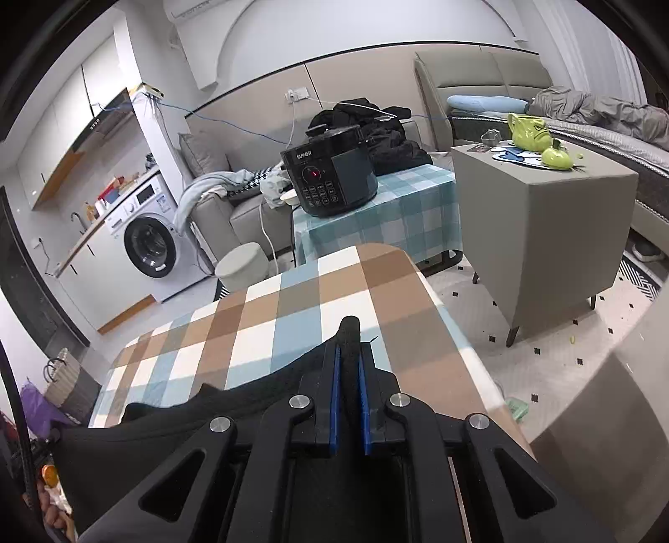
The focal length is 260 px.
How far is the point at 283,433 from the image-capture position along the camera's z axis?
2.54 inches

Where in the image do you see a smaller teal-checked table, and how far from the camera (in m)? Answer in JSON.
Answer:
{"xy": [402, 217], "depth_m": 0.860}

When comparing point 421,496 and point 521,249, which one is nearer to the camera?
point 421,496

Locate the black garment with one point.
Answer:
(176,435)

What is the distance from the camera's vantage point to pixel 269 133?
6.350 feet

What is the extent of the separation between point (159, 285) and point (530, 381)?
2417 mm

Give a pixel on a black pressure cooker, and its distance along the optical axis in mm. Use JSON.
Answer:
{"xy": [330, 180], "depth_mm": 769}

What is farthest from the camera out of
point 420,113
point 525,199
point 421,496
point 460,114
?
point 420,113

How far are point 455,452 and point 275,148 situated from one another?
2.419 m

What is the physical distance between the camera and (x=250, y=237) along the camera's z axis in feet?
4.886

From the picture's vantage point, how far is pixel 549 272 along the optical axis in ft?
1.507

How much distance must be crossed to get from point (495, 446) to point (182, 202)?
1703 mm

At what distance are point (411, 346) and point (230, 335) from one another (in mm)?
272

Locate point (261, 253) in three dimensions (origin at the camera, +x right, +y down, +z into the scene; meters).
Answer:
(-0.479, -0.190, 1.378)

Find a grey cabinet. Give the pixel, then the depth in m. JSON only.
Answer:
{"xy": [544, 217], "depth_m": 0.383}

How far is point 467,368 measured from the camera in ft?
0.706

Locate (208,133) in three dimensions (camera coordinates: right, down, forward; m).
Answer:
(-1.188, -1.326, 1.668)

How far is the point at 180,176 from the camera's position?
140.1cm

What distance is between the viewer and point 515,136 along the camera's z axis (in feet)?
1.634

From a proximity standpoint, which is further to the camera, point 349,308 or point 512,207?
point 512,207

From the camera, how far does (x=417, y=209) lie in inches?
33.56

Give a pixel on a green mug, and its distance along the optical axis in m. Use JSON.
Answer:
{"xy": [528, 130], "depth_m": 0.443}
